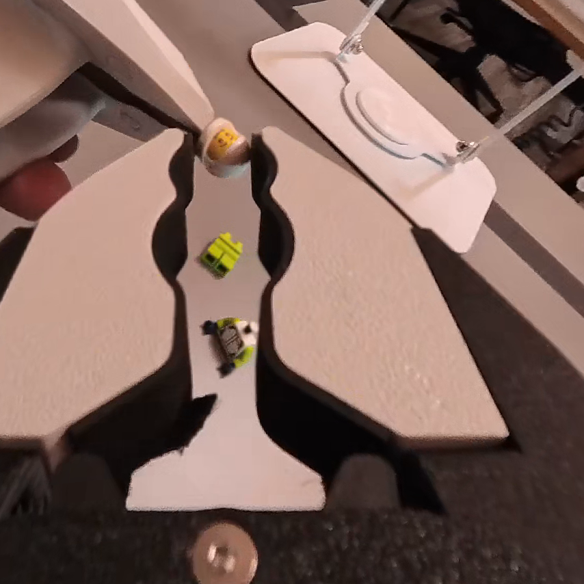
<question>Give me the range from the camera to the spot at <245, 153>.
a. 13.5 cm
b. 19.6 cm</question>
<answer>a.</answer>
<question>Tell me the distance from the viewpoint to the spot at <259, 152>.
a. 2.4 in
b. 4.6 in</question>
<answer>b.</answer>
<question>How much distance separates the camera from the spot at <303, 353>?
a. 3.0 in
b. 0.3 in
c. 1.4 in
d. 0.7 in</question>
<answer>a.</answer>
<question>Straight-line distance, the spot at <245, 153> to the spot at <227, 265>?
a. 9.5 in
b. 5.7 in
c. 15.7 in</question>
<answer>b.</answer>
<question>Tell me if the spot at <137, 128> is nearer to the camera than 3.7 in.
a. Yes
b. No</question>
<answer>b.</answer>
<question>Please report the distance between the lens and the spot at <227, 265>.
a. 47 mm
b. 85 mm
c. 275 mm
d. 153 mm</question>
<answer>c.</answer>
